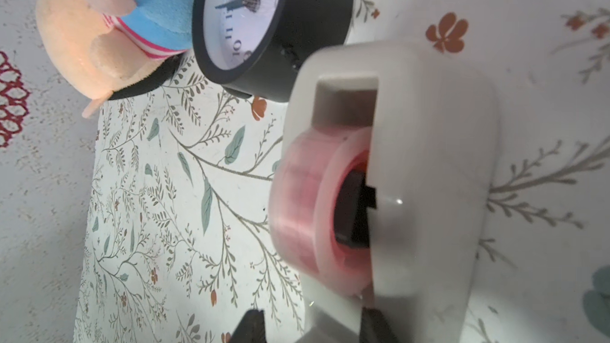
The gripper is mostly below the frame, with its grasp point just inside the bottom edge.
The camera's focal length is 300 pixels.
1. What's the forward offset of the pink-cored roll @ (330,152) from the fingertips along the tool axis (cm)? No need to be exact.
Around 1 centimeter forward.
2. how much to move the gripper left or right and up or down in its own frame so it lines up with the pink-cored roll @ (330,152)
You'd move 0.2 inches right and 2.1 inches up.
